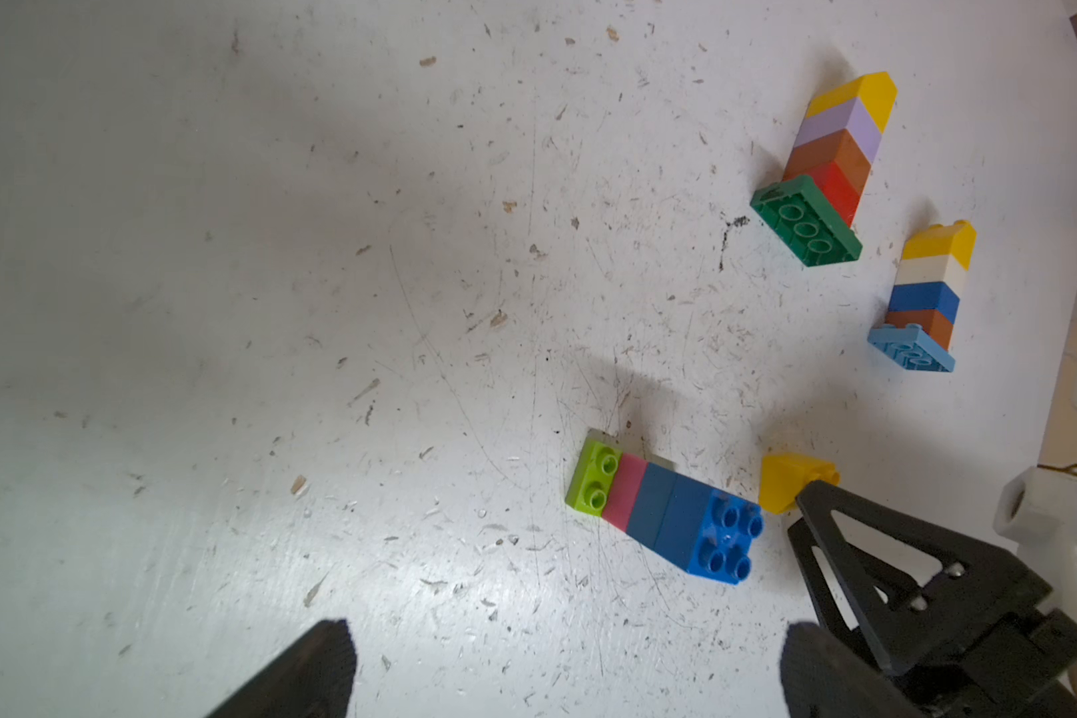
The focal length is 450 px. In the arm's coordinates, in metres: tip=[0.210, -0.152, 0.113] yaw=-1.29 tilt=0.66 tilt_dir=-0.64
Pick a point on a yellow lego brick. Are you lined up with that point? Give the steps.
Yellow lego brick: at (874, 89)
Where the gripper would land if lowered vertically: (435, 506)
Offset right in the picture ≈ 0.239 m
Offset up in the picture ≈ 0.196 m
Picture right, in the arm's axes = (cos(yaw), sin(yaw)) = (cos(-1.29), sin(-1.29)) = (0.277, -0.961)
Picture up, in the arm's axes = (-sin(yaw), cos(yaw)) = (0.961, 0.277)
Move = offset right · picture right + offset up · picture up = 0.239 · (0.277, -0.961) + 0.196 · (0.961, 0.277) = (0.255, -0.175) m
Target = tip + move = (0.210, -0.152) + (0.255, -0.175) = (0.465, -0.327) m
Distance to move = √(0.255² + (-0.175)²) = 0.309 m
Lined up (within 0.02 m)? 0.309 ≥ 0.02, so no
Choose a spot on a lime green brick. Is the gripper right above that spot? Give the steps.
Lime green brick: at (598, 461)
Where the gripper would land if lowered vertically: (435, 506)
Offset right in the picture ≈ 0.071 m
Offset up in the picture ≈ 0.011 m
Picture right, in the arm's axes = (cos(yaw), sin(yaw)) = (cos(-1.29), sin(-1.29)) = (0.277, -0.961)
Picture up, in the arm's axes = (-sin(yaw), cos(yaw)) = (0.961, 0.277)
Move = offset right · picture right + offset up · picture up = 0.071 · (0.277, -0.961) + 0.011 · (0.961, 0.277) = (0.030, -0.065) m
Target = tip + move = (0.210, -0.152) + (0.030, -0.065) = (0.240, -0.217) m
Distance to move = √(0.030² + (-0.065)²) = 0.072 m
Lined up (within 0.02 m)? 0.072 ≥ 0.02, so no
